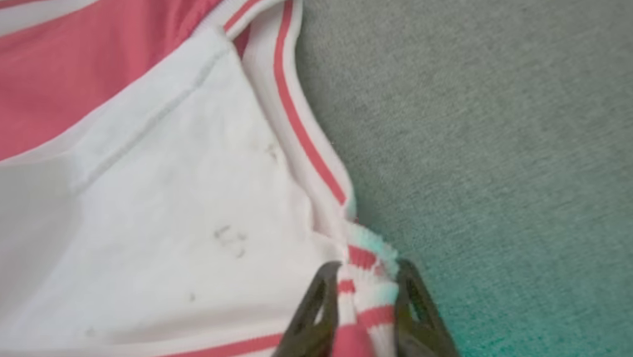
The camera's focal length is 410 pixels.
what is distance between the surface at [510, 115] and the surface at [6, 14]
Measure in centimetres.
22.6 centimeters.
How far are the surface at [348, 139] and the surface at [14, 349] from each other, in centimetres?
12.8 centimeters.
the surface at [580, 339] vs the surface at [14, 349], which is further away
The surface at [14, 349].
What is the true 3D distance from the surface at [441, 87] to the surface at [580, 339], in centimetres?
8.8 centimeters.
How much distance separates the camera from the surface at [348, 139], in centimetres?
14.1 centimeters.
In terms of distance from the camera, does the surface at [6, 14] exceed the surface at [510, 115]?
Yep.
